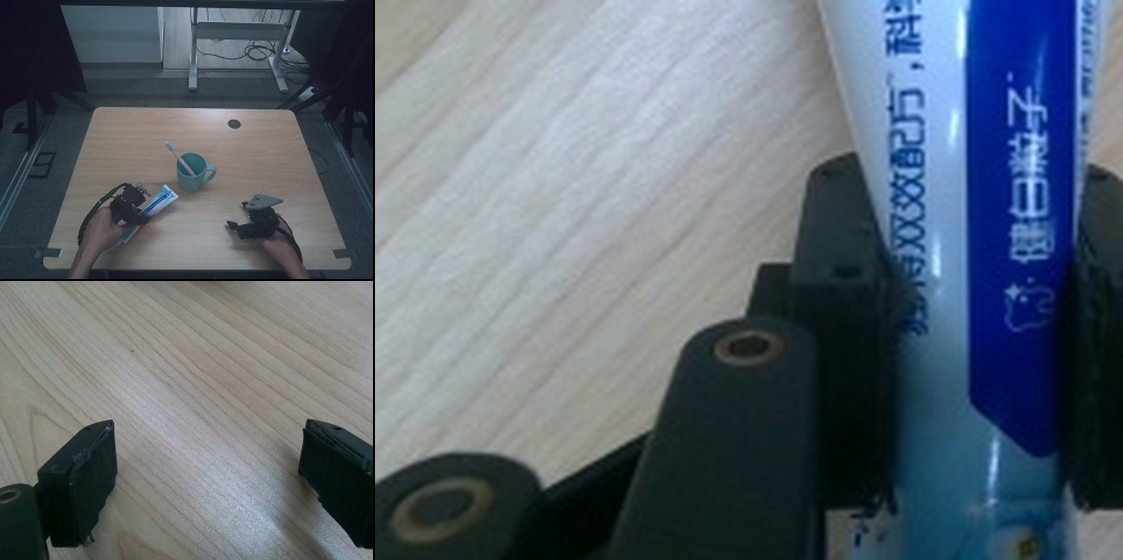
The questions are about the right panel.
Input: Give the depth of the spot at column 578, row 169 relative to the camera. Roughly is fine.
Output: Estimated at 13 cm.
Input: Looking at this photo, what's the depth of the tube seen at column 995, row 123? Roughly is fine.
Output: Approximately 8 cm.
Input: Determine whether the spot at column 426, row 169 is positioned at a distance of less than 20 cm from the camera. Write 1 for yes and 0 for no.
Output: 1
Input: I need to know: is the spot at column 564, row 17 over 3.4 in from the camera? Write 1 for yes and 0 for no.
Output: 1
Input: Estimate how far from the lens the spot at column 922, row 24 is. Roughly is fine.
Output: 8 cm or so.
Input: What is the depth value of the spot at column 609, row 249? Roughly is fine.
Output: 13 cm, roughly.
